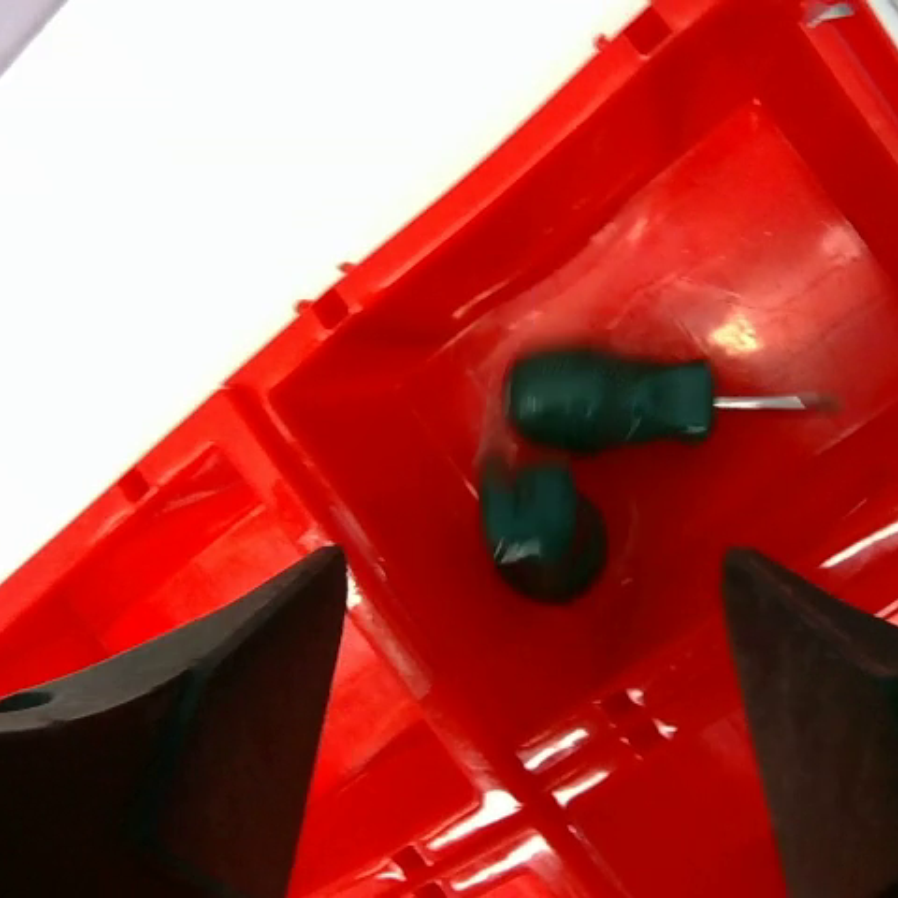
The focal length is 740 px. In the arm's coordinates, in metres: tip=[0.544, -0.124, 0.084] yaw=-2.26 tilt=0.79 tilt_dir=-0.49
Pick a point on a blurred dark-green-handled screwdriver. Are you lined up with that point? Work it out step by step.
Blurred dark-green-handled screwdriver: pixel (607, 399)
Where the gripper would land if lowered vertically: (571, 524)
Gap right in the image ≈ 0.008 m
Gap up in the image ≈ 0.034 m
Image right, in the arm's axes = (cos(yaw), sin(yaw)) = (cos(-2.26), sin(-2.26)) = (-0.636, -0.772)
Image up, in the arm's axes = (-sin(yaw), cos(yaw)) = (0.772, -0.636)
Move = gap right · image right + gap up · image up = 0.008 · (-0.636, -0.772) + 0.034 · (0.772, -0.636) = (0.021, -0.028) m
Goal = tip + move = (0.544, -0.124) + (0.021, -0.028) = (0.565, -0.152) m
Distance to move = √(0.021² + (-0.028)²) = 0.035 m
Lined up (within 0.02 m)? 0.035 ≥ 0.02, so no
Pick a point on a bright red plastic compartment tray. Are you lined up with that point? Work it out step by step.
Bright red plastic compartment tray: pixel (363, 356)
Where the gripper would land if lowered vertically: (571, 524)
Gap right in the image ≈ -0.050 m
Gap up in the image ≈ 0.045 m
Image right, in the arm's axes = (cos(yaw), sin(yaw)) = (cos(-2.26), sin(-2.26)) = (-0.636, -0.772)
Image up, in the arm's axes = (-sin(yaw), cos(yaw)) = (0.772, -0.636)
Move = gap right · image right + gap up · image up = -0.050 · (-0.636, -0.772) + 0.045 · (0.772, -0.636) = (0.067, 0.010) m
Goal = tip + move = (0.544, -0.124) + (0.067, 0.010) = (0.611, -0.114) m
Distance to move = √(0.067² + 0.010²) = 0.068 m
Lined up (within 0.02 m)? 0.068 ≥ 0.02, so no
